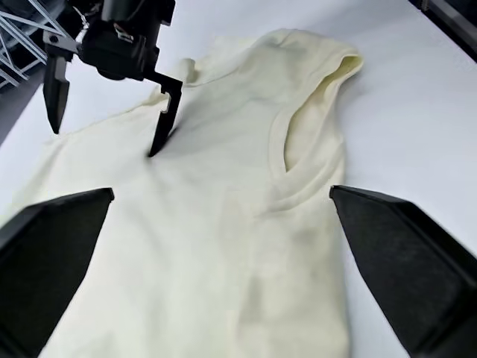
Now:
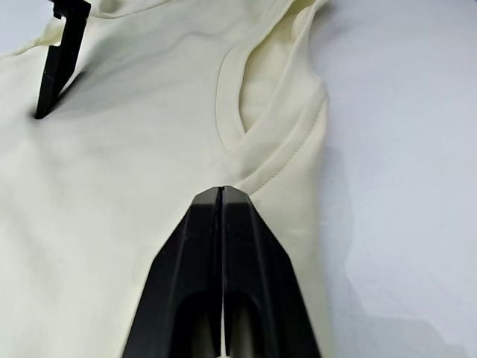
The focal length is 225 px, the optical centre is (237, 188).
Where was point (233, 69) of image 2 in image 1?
[282, 128]
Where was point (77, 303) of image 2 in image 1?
[189, 282]
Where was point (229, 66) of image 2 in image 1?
[279, 125]
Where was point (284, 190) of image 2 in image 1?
[318, 215]
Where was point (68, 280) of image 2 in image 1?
[182, 268]
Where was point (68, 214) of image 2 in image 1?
[179, 228]
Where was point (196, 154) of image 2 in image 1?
[257, 189]
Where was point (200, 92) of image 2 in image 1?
[259, 145]
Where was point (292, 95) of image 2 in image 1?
[325, 147]
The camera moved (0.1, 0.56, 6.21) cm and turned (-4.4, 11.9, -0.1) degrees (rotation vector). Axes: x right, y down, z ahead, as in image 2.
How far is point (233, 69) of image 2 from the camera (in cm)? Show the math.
In image 1: (282, 128)
Lens distortion: small
Corrected for the turn = (282, 128) rotated by (4.4, -11.9, 0.1) degrees = (235, 110)
Shift in y = 110 - 69 = 41 px
Pixels from centre = 110 - 188 = -78 px
Depth = (focal length · move down - pixels from centre · move ahead) / shift = (225 · 0.56 - (-78) · 6.21) / 41 = (126 - (-484.38)) / 41 = 610.38 / 41 = 14.9 cm
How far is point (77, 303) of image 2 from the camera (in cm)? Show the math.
In image 1: (189, 282)
Lens distortion: small
Corrected for the turn = (189, 282) rotated by (4.4, -11.9, 0.1) degrees = (139, 268)
Shift in x = 139 - 77 = 62 px
Pixels from centre = 139 - 237 = -98 px
Depth = (focal length · move right - pixels from centre · move ahead) / shift = (225 · 0.1 - (-98) · 6.21) / 62 = (22.5 - (-608.58)) / 62 = 631.08 / 62 = 10.2 cm
